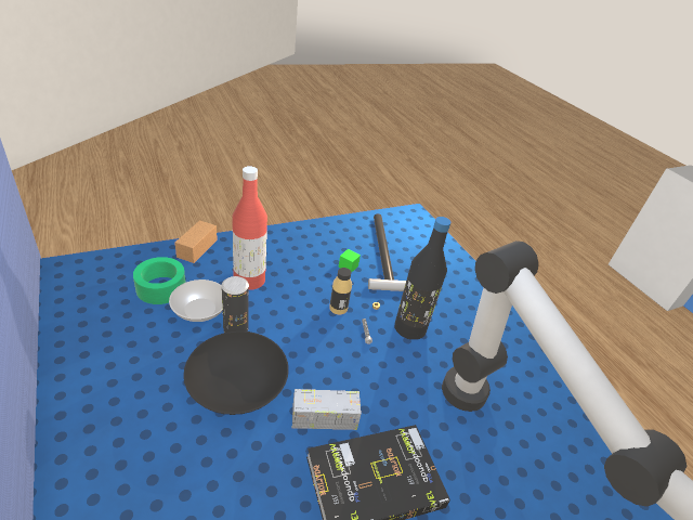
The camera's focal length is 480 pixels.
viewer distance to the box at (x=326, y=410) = 85.6 centimeters
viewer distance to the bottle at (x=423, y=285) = 98.8 centimeters
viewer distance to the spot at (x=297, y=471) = 81.6 centimeters
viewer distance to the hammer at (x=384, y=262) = 125.8 centimeters
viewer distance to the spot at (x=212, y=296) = 110.0 centimeters
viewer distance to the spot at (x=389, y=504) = 76.5 centimeters
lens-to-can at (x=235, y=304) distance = 96.2 centimeters
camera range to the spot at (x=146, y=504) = 74.5 centimeters
